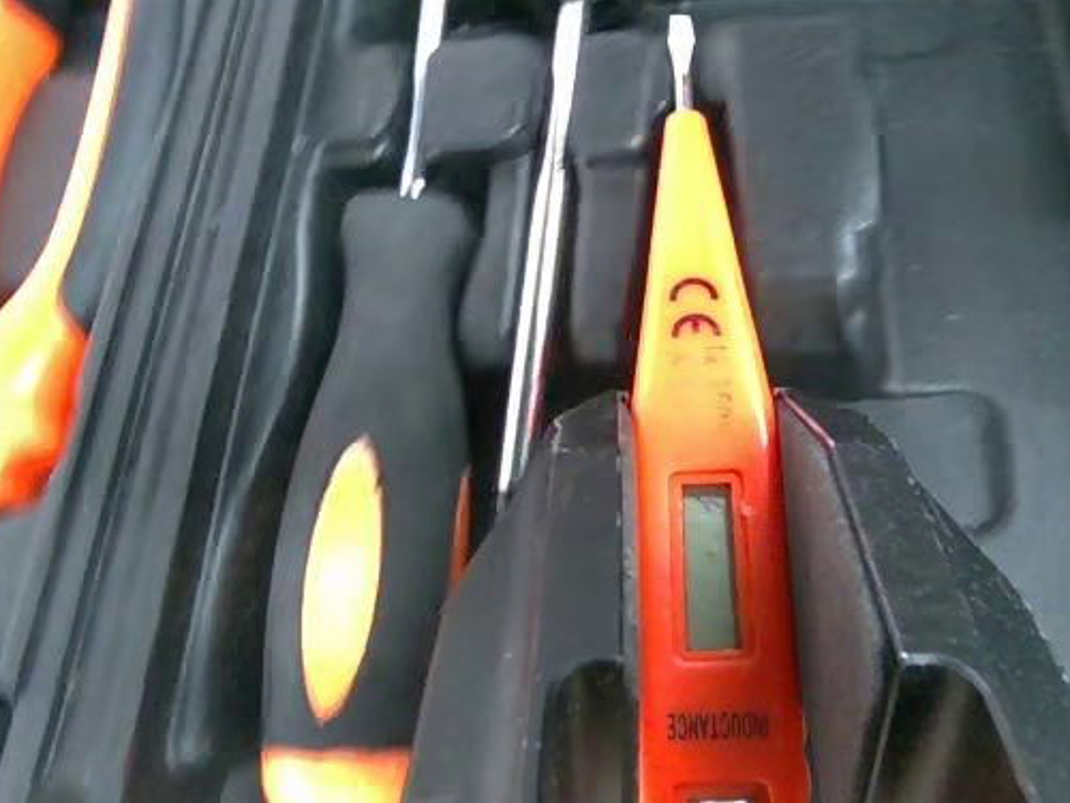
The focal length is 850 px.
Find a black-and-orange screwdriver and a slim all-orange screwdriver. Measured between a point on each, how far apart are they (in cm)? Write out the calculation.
Black-and-orange screwdriver: at (367, 549), depth ≈ 9.8 cm
Slim all-orange screwdriver: at (700, 504), depth ≈ 8.6 cm
Offset across the image ≈ 3.8 cm
Depth offset = 9.8 − 8.6 = 1.2 cm
Straight-line distance = √(offset across the image² + depth offset²) = √(3.8² + 1.2²) = 4.0 cm
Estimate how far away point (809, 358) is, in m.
0.102
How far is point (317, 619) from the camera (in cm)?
9.6
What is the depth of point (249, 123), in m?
0.120
